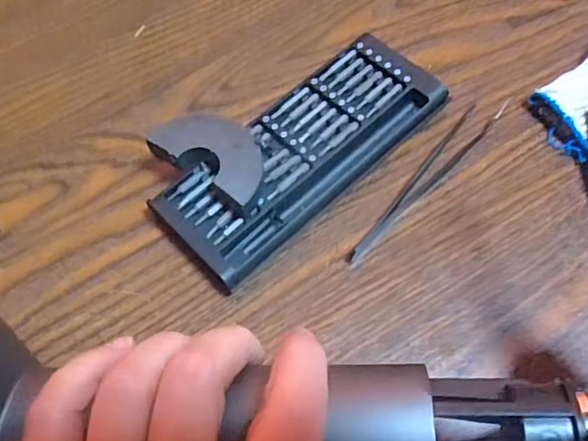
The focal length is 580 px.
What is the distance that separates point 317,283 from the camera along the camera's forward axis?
278 mm

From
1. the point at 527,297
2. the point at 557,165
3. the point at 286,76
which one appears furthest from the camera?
the point at 286,76

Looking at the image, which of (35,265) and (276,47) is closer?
(35,265)

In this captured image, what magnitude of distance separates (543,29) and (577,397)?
9.87 inches

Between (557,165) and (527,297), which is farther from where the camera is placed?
(557,165)

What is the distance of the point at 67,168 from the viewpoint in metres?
0.310

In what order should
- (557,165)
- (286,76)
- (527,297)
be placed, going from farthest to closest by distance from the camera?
(286,76) > (557,165) > (527,297)

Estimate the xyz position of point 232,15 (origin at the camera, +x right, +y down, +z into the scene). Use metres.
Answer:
(-0.037, -0.125, 0.353)

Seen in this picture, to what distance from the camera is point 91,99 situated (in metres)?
0.328

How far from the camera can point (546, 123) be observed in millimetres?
306

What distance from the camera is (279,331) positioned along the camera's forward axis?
26.8cm

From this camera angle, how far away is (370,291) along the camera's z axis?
27.4cm

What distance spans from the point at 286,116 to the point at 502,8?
0.510 ft

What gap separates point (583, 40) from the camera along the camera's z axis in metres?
0.331

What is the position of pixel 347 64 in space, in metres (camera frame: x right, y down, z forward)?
(0.029, -0.085, 0.315)

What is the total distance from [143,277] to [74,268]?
0.036m

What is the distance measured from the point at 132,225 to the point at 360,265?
11.6 centimetres

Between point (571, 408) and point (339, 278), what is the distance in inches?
5.26

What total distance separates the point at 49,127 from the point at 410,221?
0.666 feet

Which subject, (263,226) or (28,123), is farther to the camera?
(28,123)

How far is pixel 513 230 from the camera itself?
283 millimetres

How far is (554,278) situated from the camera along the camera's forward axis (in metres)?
0.270

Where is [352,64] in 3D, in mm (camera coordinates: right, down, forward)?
(32, -85, 314)
